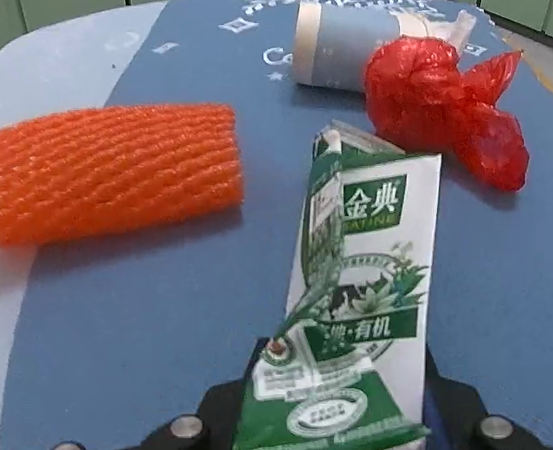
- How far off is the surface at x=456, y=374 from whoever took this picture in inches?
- roughly 4.8 inches
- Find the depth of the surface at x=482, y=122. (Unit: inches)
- roughly 6.4 inches
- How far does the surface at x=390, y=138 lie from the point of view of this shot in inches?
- roughly 7.4 inches
